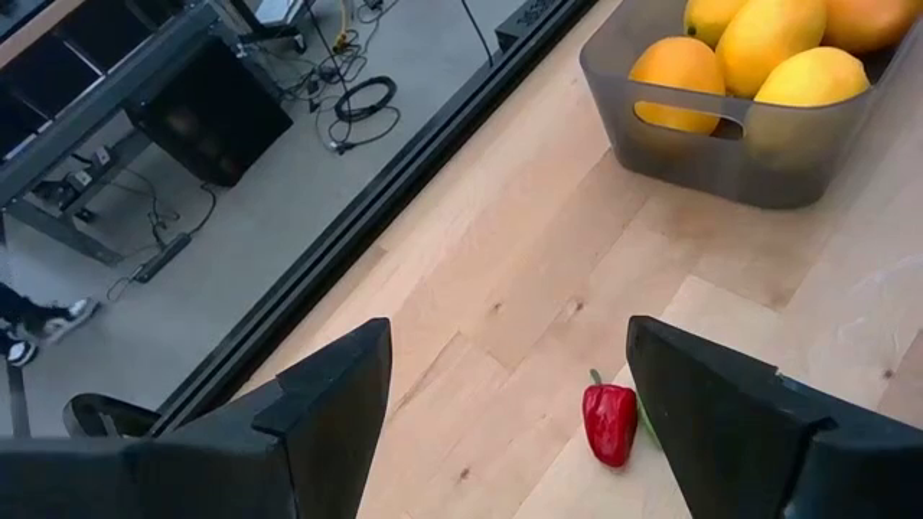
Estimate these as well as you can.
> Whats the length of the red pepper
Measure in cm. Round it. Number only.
4
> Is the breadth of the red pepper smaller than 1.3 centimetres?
nope
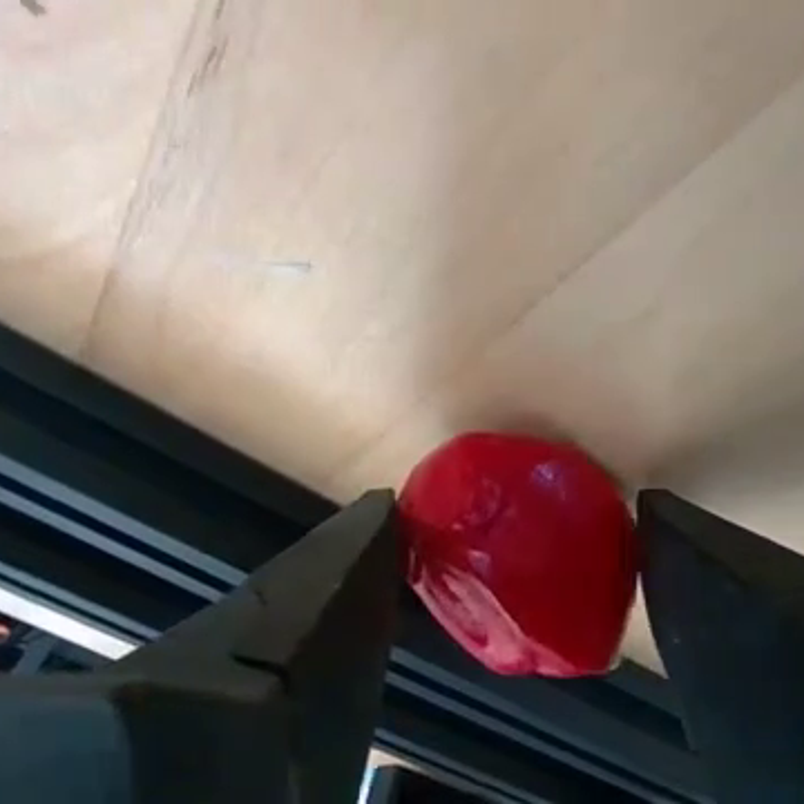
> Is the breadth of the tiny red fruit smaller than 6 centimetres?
yep
